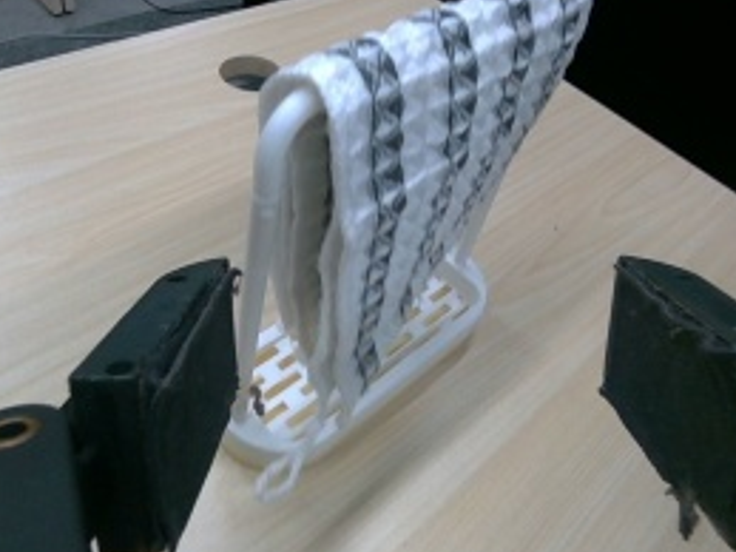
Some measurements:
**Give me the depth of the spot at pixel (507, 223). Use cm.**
42.0 cm.

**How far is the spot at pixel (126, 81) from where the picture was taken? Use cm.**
43.8 cm.

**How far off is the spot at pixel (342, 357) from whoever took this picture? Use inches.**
7.9 in.

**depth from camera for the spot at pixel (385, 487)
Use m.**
0.285 m.

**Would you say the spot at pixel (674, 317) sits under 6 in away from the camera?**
Yes.

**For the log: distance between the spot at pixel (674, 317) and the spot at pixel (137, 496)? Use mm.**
68 mm.

